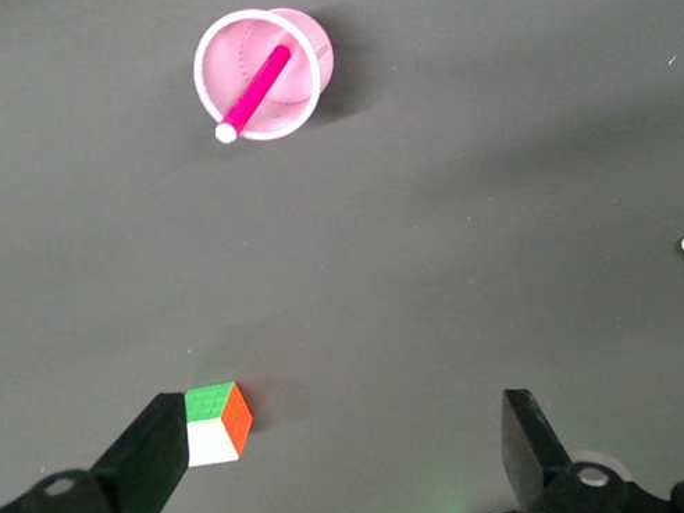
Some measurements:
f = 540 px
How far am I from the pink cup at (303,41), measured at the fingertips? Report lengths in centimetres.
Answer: Close to 28.3cm.
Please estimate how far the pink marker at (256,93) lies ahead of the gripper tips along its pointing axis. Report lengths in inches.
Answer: The pink marker at (256,93): 9.4in.
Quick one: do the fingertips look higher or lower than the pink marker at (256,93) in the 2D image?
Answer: In the 2D image, the fingertips appear lower than the pink marker at (256,93).
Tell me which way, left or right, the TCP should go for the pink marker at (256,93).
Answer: Going by the photo, left.
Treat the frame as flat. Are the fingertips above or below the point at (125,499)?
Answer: In the frame, the fingertips are above the point at (125,499).
